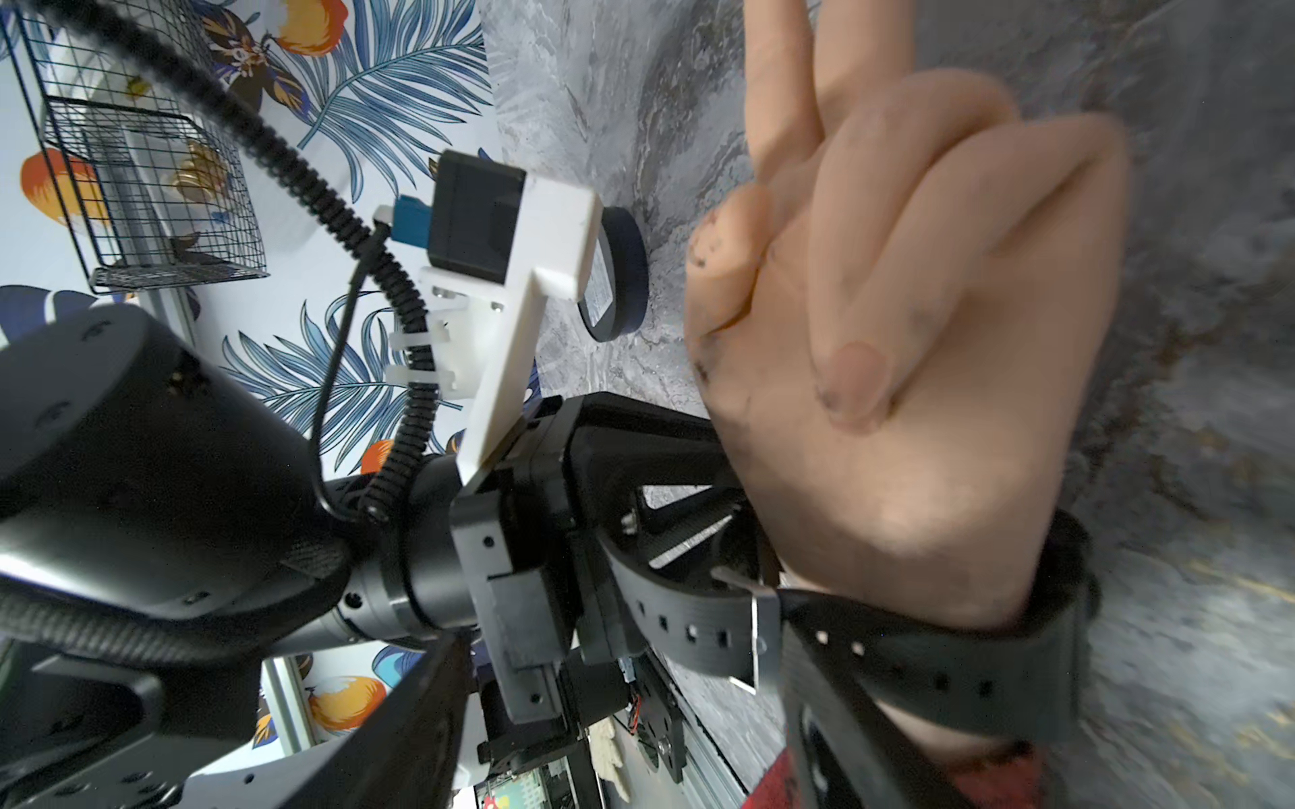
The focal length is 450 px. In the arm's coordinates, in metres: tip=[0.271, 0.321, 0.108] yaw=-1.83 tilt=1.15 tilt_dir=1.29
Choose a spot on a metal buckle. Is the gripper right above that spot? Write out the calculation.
Metal buckle: pixel (759, 630)
Going straight down, the gripper lands at: (699, 625)
Gap right in the picture: about 0.007 m
Gap up in the picture: about 0.003 m
Picture right, in the arm's axes = (cos(yaw), sin(yaw)) = (cos(-1.83), sin(-1.83)) = (-0.256, -0.967)
Picture up, in the arm's axes = (-sin(yaw), cos(yaw)) = (0.967, -0.256)
Move = gap right * picture right + gap up * picture up = 0.007 * (-0.256, -0.967) + 0.003 * (0.967, -0.256) = (0.001, -0.008) m
Target = tip + move = (0.271, 0.321) + (0.001, -0.008) = (0.272, 0.313) m
Length of the move = sqrt(0.001^2 + (-0.008)^2) = 0.008 m
Lined up (within 0.02 m)? 0.008 < 0.02, so yes
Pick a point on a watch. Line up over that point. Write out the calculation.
Watch: pixel (982, 672)
Going straight down, the gripper lands at: (699, 625)
Gap right in the picture: about 0.035 m
Gap up in the picture: about 0.011 m (measured parallel to the ground, though from here the point appears below the landing spot)
Picture right, in the arm's axes = (cos(yaw), sin(yaw)) = (cos(-1.83), sin(-1.83)) = (-0.256, -0.967)
Picture up, in the arm's axes = (-sin(yaw), cos(yaw)) = (0.967, -0.256)
Move = gap right * picture right + gap up * picture up = 0.035 * (-0.256, -0.967) + 0.011 * (0.967, -0.256) = (0.002, -0.037) m
Target = tip + move = (0.271, 0.321) + (0.002, -0.037) = (0.273, 0.284) m
Length of the move = sqrt(0.002^2 + (-0.037)^2) = 0.037 m
Lined up already (within 0.02 m)? 0.037 >= 0.02, so no
